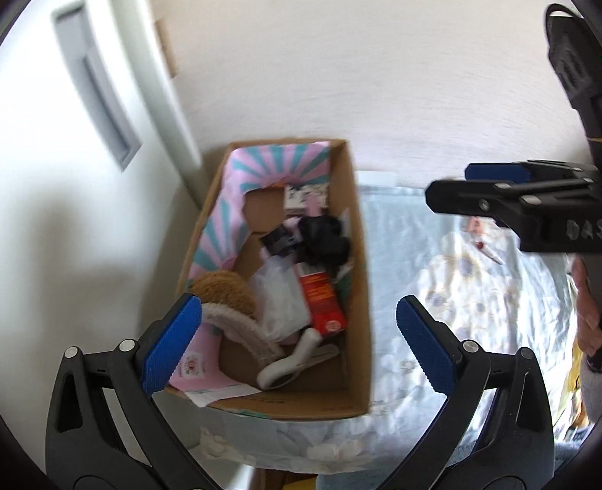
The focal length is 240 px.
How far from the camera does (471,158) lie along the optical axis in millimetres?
295

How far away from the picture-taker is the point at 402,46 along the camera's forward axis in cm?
17.7

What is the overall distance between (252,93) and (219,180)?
4.72 inches

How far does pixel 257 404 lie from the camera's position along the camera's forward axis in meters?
0.180

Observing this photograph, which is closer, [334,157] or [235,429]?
[235,429]

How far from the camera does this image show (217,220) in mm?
265

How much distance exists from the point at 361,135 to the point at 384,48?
0.435ft

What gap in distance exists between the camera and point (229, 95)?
0.798 feet

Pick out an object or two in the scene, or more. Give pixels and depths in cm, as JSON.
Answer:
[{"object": "white clip", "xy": [295, 363], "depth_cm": 20.9}, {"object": "black scrunchie", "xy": [324, 240], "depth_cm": 23.7}, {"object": "cardboard box", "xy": [361, 263], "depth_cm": 21.2}]

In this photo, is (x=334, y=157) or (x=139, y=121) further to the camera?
(x=334, y=157)

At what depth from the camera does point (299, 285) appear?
234 mm

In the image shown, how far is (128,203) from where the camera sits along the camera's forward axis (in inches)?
8.07

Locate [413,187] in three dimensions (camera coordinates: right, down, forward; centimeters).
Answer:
(19.5, -9.8, 36.6)

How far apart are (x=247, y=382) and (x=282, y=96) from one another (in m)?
0.353

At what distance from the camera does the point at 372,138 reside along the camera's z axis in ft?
0.974

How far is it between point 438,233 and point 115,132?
46.3 centimetres

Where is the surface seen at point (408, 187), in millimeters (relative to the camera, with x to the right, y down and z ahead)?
(183, -96, 360)
